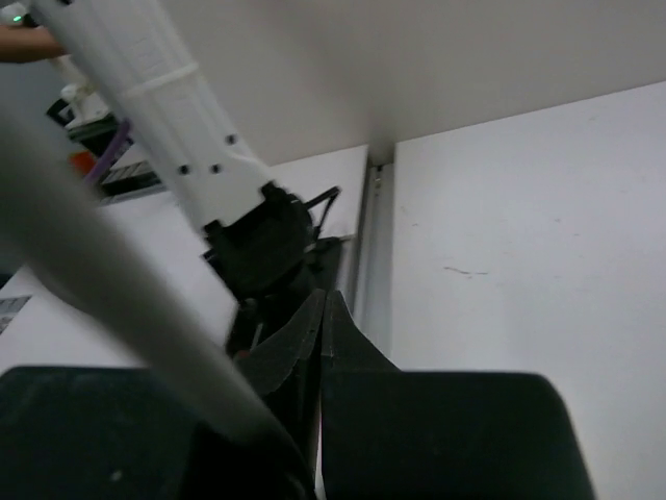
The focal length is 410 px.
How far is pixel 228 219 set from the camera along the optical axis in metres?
0.28

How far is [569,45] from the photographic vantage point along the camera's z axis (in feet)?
1.57

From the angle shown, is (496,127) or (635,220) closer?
(635,220)

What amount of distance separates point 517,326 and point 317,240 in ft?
0.76

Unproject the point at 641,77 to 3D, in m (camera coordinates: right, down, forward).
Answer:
(0.367, -0.207, 0.494)

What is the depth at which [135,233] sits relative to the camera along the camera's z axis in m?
0.64

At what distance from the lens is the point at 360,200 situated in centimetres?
50.8

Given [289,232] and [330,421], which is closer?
[330,421]

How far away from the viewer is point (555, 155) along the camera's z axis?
18.04 inches

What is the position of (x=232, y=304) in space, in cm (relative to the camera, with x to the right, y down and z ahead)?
(-12.1, 6.4, 45.1)

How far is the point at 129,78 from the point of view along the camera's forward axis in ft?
0.75

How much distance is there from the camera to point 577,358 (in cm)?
29.1

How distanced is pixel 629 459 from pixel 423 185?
33.4 cm

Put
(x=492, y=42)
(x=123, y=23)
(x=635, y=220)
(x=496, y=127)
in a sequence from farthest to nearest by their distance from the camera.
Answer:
(x=496, y=127)
(x=492, y=42)
(x=635, y=220)
(x=123, y=23)

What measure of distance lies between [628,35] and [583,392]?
0.43 metres

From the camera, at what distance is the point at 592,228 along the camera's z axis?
0.37 m

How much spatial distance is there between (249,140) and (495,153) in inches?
13.91

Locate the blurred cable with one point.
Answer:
(114, 272)
